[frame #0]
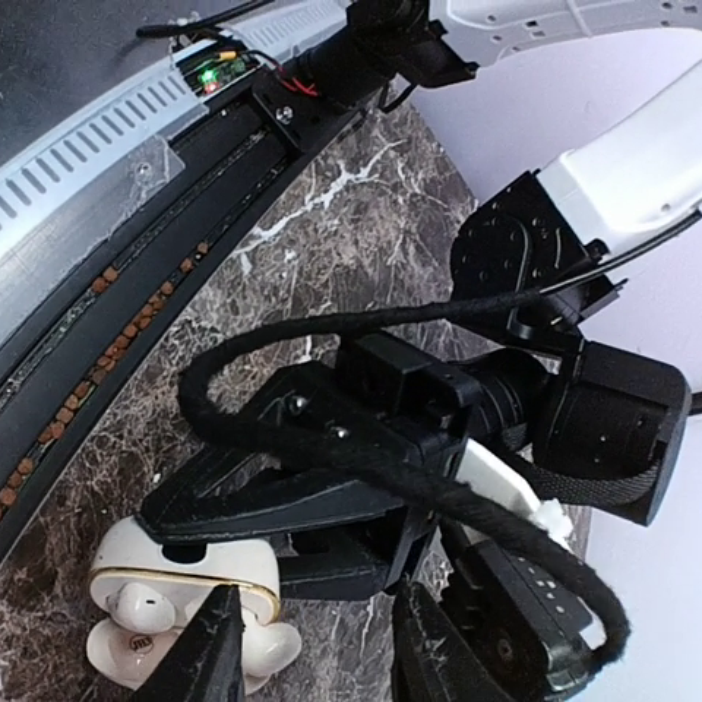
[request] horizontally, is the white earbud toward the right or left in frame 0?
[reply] left
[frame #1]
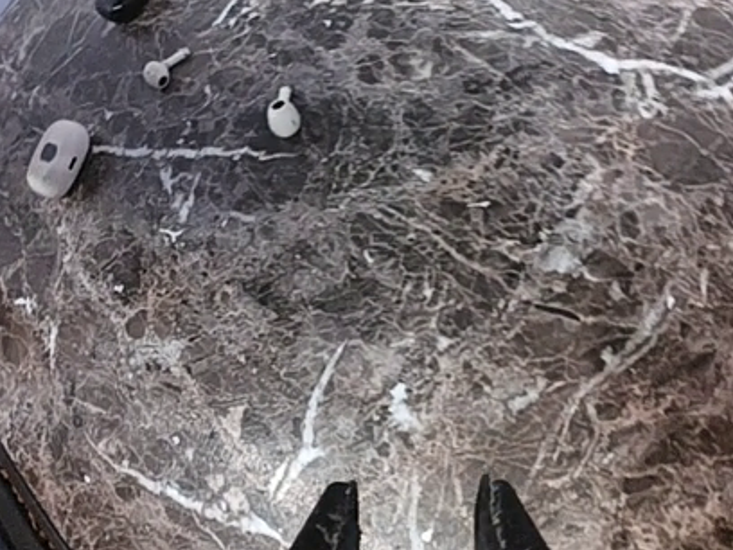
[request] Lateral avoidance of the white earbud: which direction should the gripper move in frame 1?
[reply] right
